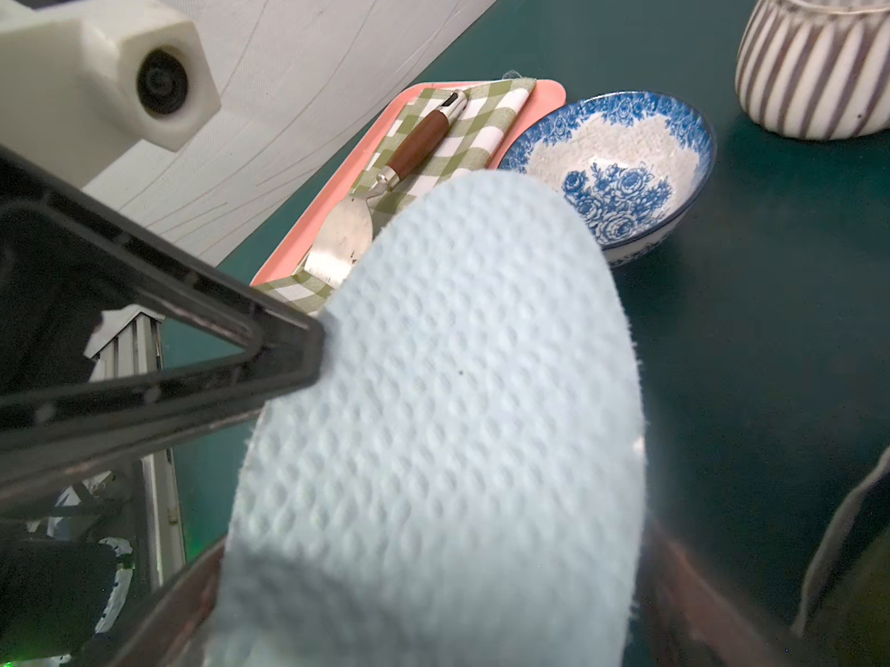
would 100 millimeters of forward travel leave the gripper short of the spatula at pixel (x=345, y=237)
Options: Yes | No
Yes

Which direction and how far sideways to align the fingertips with the spatula?
Options: right by 85 millimeters | left by 85 millimeters
left by 85 millimeters

